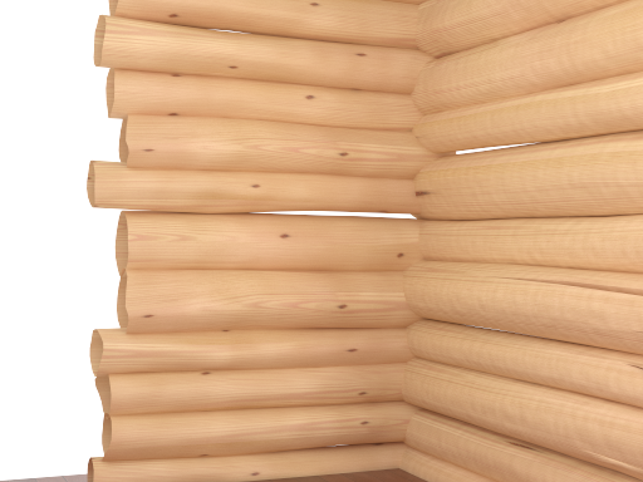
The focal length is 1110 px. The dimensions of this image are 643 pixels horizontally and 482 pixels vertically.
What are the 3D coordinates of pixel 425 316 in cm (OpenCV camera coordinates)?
(80, 59, 856)

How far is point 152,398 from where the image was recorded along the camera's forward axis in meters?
8.02

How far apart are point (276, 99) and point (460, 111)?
4.41 feet

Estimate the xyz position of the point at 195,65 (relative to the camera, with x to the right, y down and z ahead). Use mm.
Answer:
(-875, -1226, 8040)

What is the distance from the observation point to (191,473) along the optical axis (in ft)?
26.6

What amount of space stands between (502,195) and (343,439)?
7.80ft

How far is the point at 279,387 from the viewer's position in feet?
27.4

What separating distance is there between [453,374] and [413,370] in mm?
606

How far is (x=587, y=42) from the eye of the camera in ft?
21.2

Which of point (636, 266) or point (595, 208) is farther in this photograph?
point (595, 208)

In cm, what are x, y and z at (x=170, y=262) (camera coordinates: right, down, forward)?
(-107, 16, 810)

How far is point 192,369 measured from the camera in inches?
322

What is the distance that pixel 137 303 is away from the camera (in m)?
7.91

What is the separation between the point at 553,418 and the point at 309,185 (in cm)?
276

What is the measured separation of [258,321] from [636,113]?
11.1ft

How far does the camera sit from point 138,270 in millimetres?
8060

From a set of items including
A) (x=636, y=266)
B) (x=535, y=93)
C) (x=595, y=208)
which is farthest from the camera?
(x=535, y=93)

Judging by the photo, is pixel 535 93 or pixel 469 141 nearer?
pixel 535 93

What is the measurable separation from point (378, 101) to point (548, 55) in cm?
199

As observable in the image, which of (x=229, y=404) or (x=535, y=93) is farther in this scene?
(x=229, y=404)

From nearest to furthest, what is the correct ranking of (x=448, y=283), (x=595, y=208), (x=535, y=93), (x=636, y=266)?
(x=636, y=266)
(x=595, y=208)
(x=535, y=93)
(x=448, y=283)

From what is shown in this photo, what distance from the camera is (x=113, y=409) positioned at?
313 inches

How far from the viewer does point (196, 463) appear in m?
8.14
